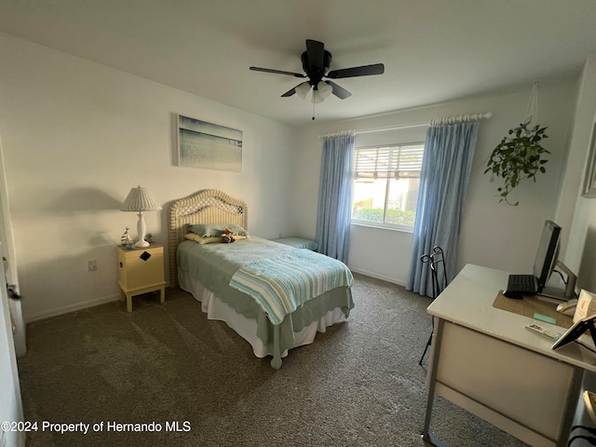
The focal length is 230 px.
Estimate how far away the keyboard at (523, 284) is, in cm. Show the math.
Edge pixels: (507, 284), (537, 284)
Real span ≈ 20.7 cm
Span in pixels = 537 − 507 = 30 px
Distance = focal length × real span ÷ span in pixels = 230 × 20.7 ÷ 30 = 158.7 cm
